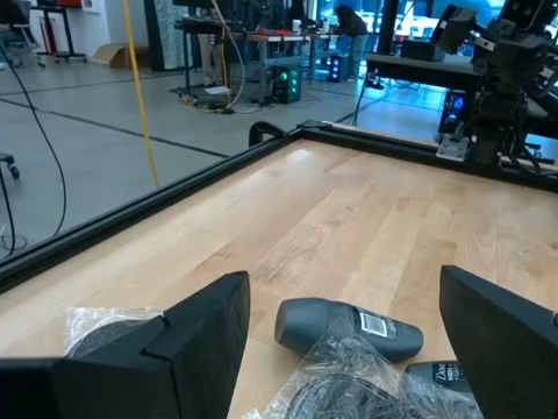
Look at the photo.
Checking the spot at (519, 277) against the spot at (13, 90), the one with less depth is the spot at (519, 277).
From where the picture was taken, the spot at (320, 43) is about 18.7 ft away.
In this photo, of the spot at (398, 208) and the spot at (184, 139), the more distant one is the spot at (184, 139).
The depth at the spot at (111, 192) is 8.2 ft.
